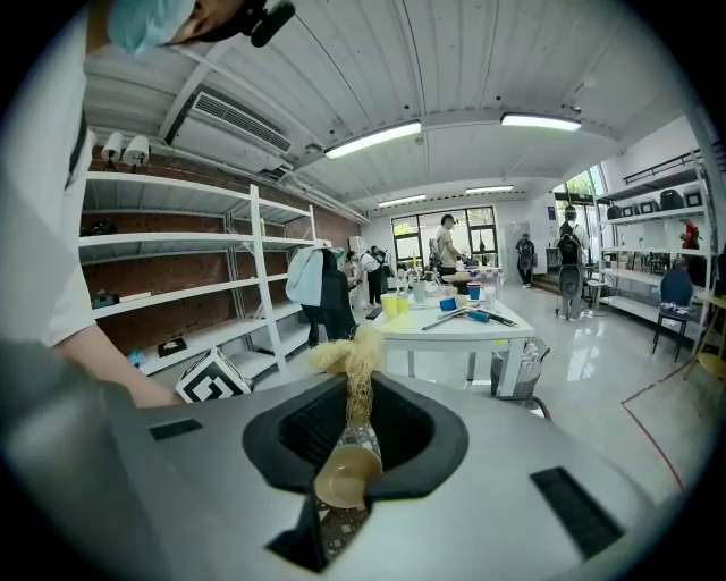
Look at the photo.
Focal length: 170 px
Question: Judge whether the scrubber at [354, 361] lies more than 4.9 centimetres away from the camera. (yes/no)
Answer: yes

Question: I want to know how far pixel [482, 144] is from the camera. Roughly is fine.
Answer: 198 centimetres

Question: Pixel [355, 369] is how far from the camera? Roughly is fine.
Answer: 10 centimetres

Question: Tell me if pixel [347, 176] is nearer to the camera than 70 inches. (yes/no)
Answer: no

